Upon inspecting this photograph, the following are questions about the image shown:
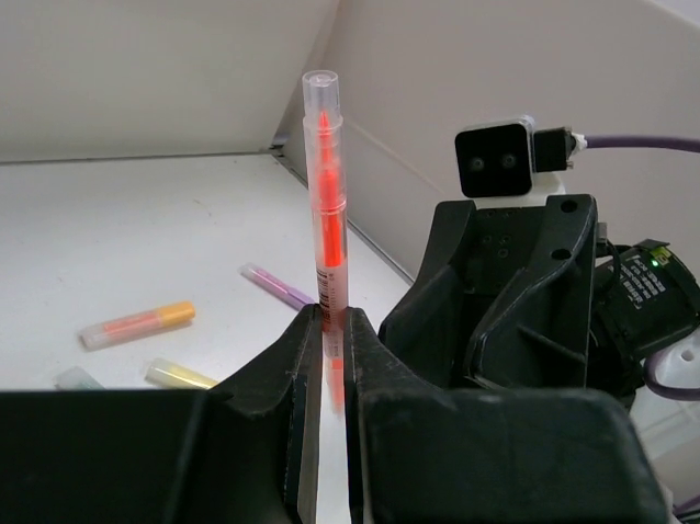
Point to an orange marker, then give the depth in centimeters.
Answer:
(139,322), 46.6 centimeters

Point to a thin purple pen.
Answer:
(279, 286)

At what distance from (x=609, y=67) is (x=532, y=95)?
0.108m

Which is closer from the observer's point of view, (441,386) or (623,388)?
(441,386)

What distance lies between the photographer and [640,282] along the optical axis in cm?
24.3

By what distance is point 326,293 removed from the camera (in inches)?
5.44

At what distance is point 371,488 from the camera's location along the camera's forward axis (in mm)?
30

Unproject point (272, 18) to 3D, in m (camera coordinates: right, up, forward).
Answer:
(-0.129, 0.407, 0.718)

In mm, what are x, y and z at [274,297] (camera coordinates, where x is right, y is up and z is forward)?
(-106, -51, 610)

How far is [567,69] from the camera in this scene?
0.641 meters

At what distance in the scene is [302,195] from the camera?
0.863m

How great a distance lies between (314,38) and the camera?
32.15 inches

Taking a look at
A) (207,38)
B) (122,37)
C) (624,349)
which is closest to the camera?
(624,349)

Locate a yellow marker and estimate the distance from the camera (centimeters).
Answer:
(180,375), 44.6 centimeters

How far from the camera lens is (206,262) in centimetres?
60.1

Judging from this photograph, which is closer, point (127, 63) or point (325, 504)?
point (325, 504)

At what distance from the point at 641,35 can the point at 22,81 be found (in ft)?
2.647

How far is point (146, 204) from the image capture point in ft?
2.073

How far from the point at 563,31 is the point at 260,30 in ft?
1.560

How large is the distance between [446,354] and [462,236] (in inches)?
2.37

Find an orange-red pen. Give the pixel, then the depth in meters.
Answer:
(326, 196), 0.131 meters
